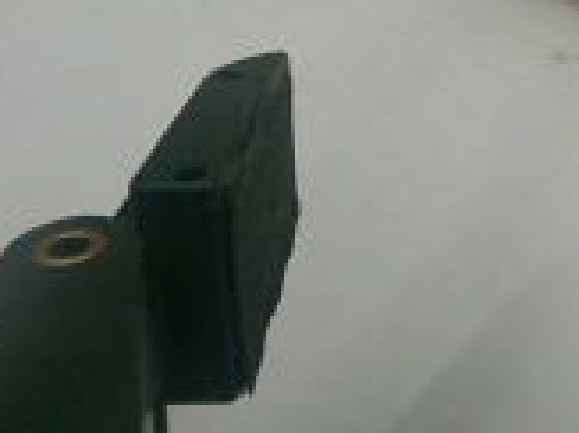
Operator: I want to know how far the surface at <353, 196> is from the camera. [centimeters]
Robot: about 16.9cm
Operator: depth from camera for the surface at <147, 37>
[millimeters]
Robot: about 202mm
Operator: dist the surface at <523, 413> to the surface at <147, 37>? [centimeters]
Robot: about 13.0cm
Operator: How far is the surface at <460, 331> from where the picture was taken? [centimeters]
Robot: about 14.9cm
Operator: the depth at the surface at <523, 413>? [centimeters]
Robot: about 13.9cm
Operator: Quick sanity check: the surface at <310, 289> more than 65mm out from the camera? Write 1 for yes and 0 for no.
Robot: 1
